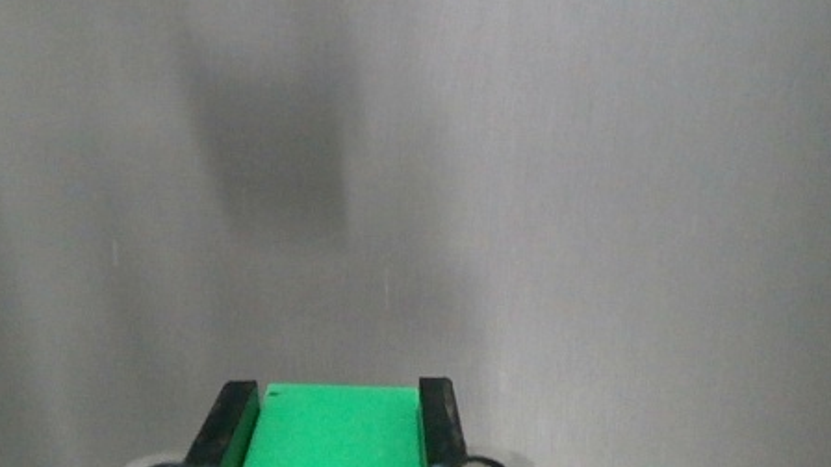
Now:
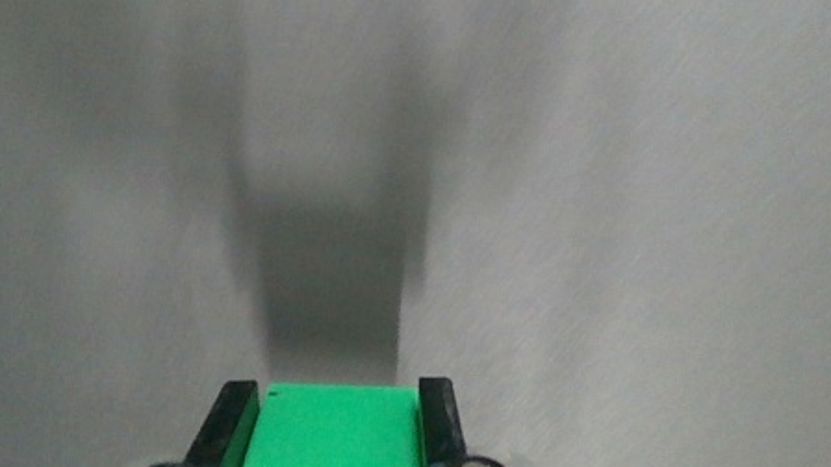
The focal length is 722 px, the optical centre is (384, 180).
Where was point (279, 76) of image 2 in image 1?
out of view
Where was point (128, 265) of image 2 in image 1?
out of view
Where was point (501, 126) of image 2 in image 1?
out of view
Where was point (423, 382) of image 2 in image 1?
on the gripper
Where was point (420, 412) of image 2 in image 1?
on the gripper
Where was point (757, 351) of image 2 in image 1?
out of view
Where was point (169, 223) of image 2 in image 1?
out of view
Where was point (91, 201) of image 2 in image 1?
out of view
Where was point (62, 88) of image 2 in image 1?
out of view
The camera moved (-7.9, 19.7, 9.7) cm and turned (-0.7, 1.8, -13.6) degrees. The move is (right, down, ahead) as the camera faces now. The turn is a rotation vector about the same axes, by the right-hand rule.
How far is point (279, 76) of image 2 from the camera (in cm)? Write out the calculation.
In image 1: out of view, so can't triangulate
Depth ≈ 18.0 cm
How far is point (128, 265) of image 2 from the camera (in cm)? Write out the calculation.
In image 1: out of view, so can't triangulate
Depth ≈ 19.4 cm
